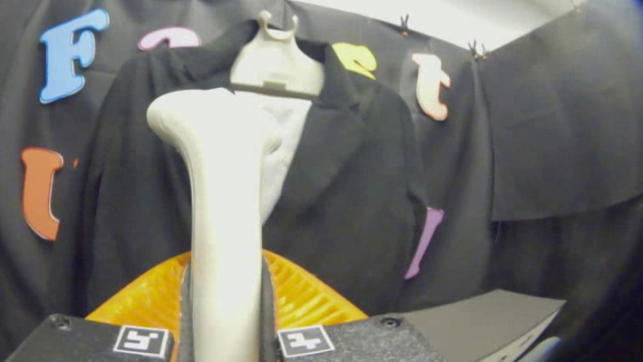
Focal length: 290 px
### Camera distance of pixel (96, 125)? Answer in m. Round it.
It's about 0.23m away.

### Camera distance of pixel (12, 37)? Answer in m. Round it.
It's about 0.34m away.

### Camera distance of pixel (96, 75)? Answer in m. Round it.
It's about 0.54m away.

